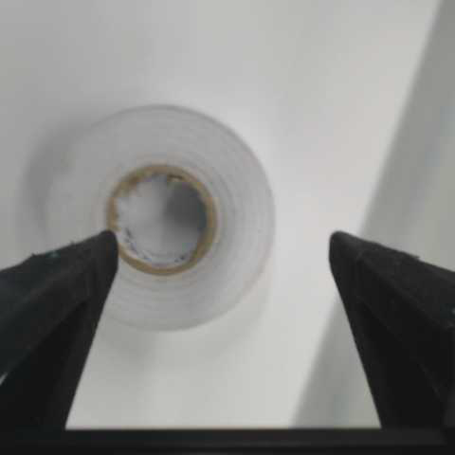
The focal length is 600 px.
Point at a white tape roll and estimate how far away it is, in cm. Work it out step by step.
Position in the image: (199, 255)
Edge pixels: (97, 123), (234, 303)
Apparent size = sqrt((234 - 97)**2 + (303 - 123)**2) = 226 px
Physical size ~ 7.4 cm
Depth = focal length * physical size / apparent size = 600 * 7.4 / 226 = 19.6 cm
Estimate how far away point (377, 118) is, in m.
0.213
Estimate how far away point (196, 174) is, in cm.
19.5
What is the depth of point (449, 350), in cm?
9.8
